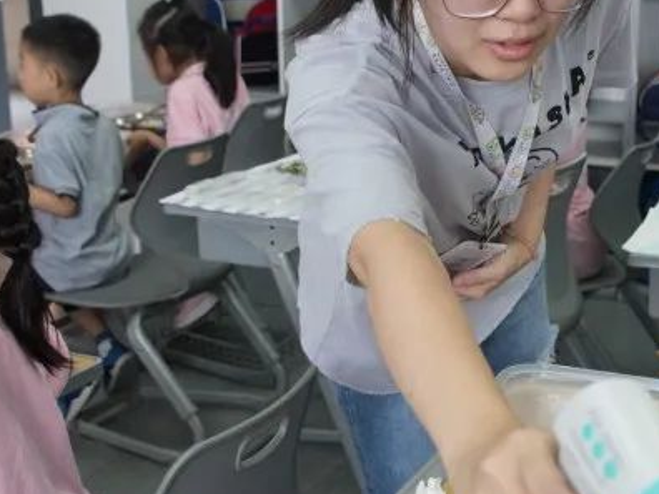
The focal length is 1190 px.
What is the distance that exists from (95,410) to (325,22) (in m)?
2.42

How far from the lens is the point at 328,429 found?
127 inches

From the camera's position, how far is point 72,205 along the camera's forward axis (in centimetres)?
323

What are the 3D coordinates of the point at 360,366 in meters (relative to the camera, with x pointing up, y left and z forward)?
(-0.13, -0.04, 1.32)

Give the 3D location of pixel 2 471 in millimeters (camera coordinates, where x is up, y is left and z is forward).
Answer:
(-271, 390, 1482)

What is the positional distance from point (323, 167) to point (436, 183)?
0.28 meters

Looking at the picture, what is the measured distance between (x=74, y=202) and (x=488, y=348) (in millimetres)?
1892

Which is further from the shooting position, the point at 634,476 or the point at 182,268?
the point at 182,268

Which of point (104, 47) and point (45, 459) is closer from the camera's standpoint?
point (45, 459)

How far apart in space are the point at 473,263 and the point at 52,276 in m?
2.03

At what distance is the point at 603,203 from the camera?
329 cm

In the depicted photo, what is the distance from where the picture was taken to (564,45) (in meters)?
1.38

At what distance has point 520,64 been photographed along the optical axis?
114 cm

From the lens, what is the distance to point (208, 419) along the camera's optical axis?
11.2 feet

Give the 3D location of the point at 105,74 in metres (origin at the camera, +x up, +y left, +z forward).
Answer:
(0.73, 0.94, 5.18)

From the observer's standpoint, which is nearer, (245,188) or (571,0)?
(571,0)

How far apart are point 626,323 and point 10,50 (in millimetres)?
5499

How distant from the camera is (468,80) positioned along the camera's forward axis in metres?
1.25

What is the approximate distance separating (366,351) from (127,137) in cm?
294

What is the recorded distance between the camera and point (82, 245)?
10.6 feet

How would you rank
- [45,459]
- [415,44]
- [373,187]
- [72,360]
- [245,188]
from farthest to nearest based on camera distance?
[245,188]
[72,360]
[45,459]
[415,44]
[373,187]

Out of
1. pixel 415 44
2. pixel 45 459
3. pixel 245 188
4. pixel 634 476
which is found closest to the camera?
pixel 634 476

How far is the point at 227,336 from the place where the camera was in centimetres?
410
